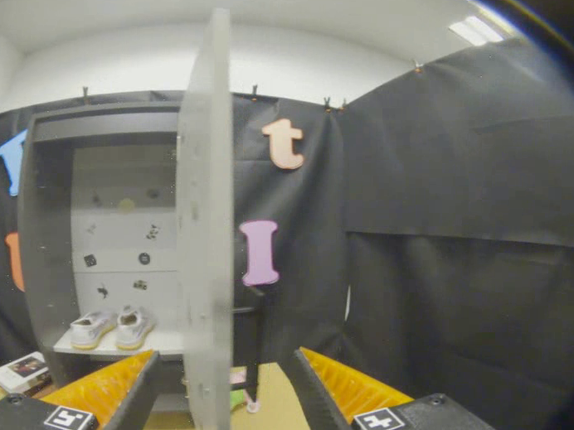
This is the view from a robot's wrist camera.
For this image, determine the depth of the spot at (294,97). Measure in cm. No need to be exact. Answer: I'd estimate 132 cm.
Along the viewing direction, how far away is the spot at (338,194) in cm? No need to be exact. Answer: Somewhere near 131 cm.
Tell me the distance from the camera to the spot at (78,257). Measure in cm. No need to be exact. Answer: The depth is 63 cm.
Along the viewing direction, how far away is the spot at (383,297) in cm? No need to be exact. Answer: The depth is 107 cm.
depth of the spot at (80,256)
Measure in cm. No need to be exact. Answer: 63 cm.
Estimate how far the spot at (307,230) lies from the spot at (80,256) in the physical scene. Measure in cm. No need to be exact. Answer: It comes to 94 cm.
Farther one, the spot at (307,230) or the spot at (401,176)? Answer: The spot at (307,230) is deeper.
